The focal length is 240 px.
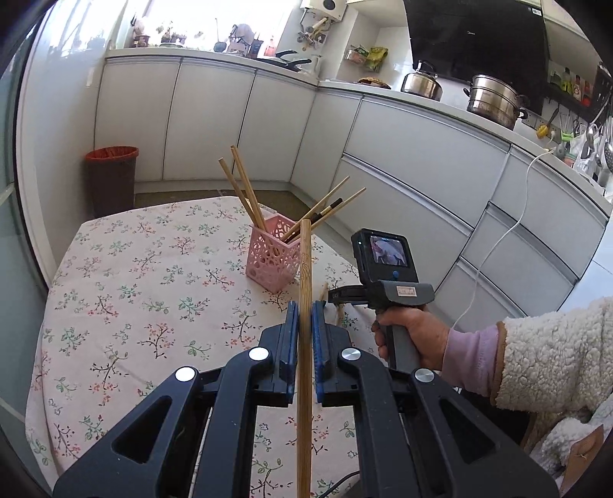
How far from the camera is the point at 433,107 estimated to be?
0.66 metres

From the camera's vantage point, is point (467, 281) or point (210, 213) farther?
point (467, 281)

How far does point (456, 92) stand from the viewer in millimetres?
967

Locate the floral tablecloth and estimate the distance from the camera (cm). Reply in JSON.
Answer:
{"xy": [134, 287], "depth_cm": 29.0}

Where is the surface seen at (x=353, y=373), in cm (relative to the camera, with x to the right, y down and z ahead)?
(1.5, 4.0, 6.8)

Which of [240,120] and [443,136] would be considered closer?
[443,136]

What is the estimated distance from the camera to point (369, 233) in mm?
311

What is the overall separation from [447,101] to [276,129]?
3.502 feet

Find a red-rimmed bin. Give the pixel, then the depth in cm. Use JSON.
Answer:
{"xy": [111, 180], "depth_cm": 64.6}

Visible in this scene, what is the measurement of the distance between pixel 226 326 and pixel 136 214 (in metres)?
0.35

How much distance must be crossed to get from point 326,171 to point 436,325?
1097 millimetres

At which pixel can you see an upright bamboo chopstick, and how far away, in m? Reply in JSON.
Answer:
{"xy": [305, 268], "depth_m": 0.137}

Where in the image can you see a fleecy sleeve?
(549, 361)

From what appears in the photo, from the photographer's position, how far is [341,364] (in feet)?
0.24

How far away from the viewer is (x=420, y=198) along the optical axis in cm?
79.9

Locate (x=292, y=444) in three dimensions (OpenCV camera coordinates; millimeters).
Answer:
(-15, 206, 189)

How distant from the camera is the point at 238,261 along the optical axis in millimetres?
424

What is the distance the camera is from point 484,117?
0.65 meters

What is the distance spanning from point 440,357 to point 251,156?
4.247 feet

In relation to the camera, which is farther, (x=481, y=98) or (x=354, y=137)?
(x=354, y=137)

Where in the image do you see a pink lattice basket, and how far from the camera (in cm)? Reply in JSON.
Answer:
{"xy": [272, 261], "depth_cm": 35.5}

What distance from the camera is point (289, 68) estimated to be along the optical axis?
1.07 metres
